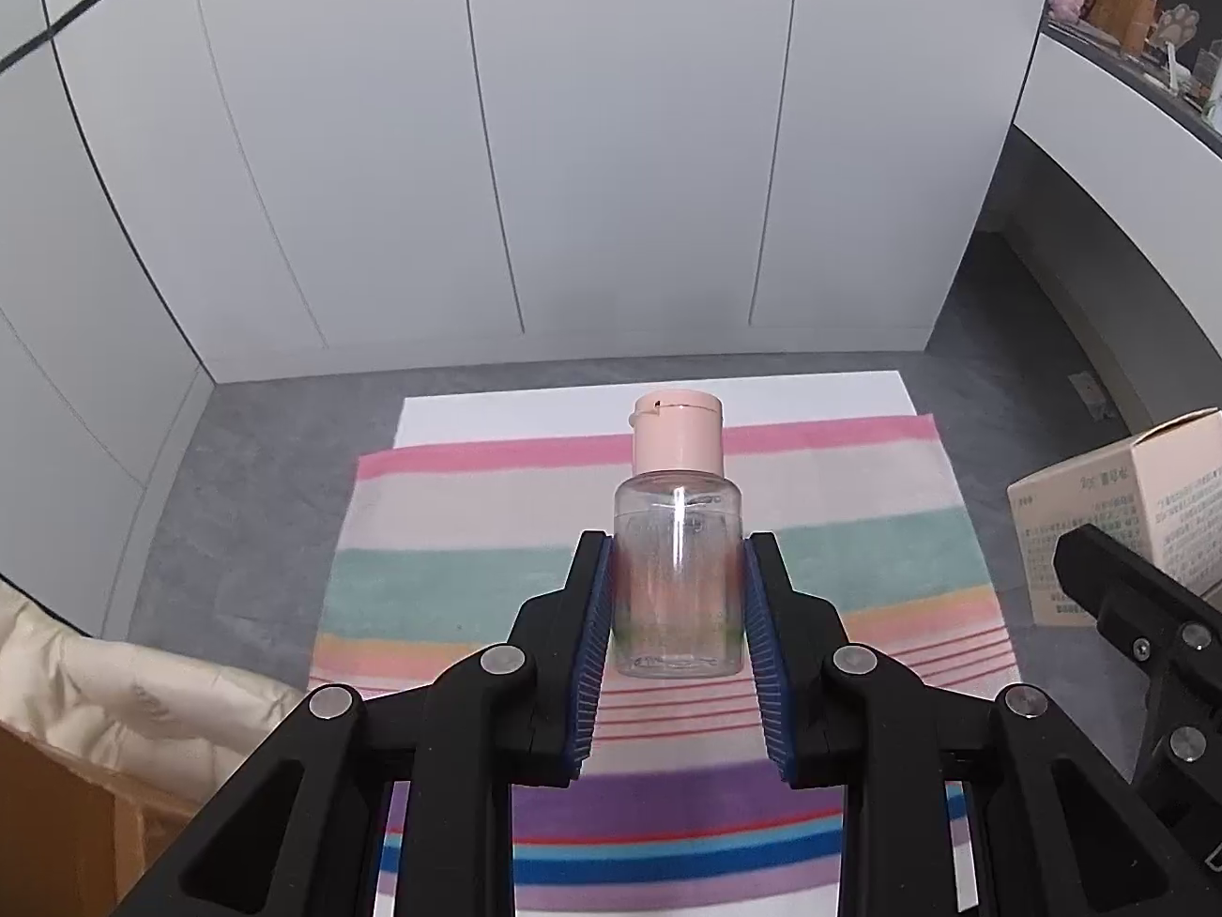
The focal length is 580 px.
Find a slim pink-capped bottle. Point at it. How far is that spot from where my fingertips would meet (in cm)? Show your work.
Where the fingertips would meet: at (670, 558), depth: about 13.1 cm
Slim pink-capped bottle: at (678, 523), depth: about 11.1 cm
Forward = object depth - fingertip depth = 11.1 - 13.1 = -2.0 cm
Right of the fingertips: about 0.2 cm
Down from the fingertips: about -1.2 cm
Straight-line distance = sqrt(forward^2 + right^2 + down^2) = sqrt((-2.0)^2 + 0.2^2 + (-1.2)^2) = 2.3 cm
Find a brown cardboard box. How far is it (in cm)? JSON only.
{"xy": [1163, 489], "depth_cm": 9.2}
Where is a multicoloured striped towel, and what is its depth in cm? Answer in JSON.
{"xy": [678, 815], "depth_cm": 33.4}
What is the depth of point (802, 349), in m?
1.23
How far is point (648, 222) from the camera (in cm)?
95.9
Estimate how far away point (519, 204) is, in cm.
90.9
